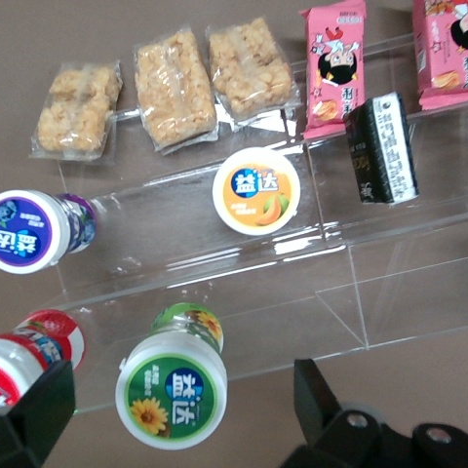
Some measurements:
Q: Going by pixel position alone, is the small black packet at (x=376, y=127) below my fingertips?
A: No.
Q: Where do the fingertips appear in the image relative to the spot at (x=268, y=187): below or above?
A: The fingertips appear below the spot at (x=268, y=187) in the image.
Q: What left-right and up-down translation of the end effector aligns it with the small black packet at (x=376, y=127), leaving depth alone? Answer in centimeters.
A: 12.2 cm to the right and 11.3 cm up in the gripper's frame.
